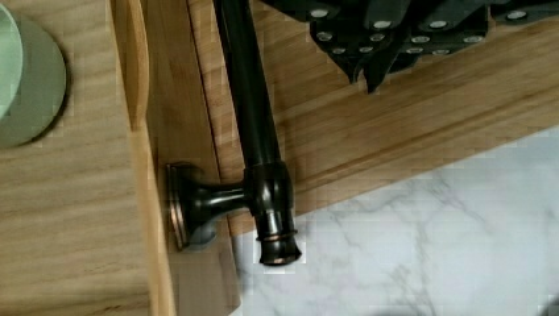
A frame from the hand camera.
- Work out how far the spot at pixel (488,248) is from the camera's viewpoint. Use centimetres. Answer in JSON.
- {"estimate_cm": 29.0}
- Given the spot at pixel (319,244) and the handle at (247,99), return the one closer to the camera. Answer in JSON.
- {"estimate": "handle at (247,99)"}
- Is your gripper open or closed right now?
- Your gripper looks closed or almost closed, as its dark pointed tips are close together.
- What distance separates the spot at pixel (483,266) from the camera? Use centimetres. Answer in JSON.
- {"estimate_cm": 28.9}
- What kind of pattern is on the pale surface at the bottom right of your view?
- Grey marble-like veining
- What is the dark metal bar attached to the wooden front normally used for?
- It is a handle for pulling a drawer open or pushing it shut.
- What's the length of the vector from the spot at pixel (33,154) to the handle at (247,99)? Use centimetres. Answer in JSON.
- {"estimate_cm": 21.1}
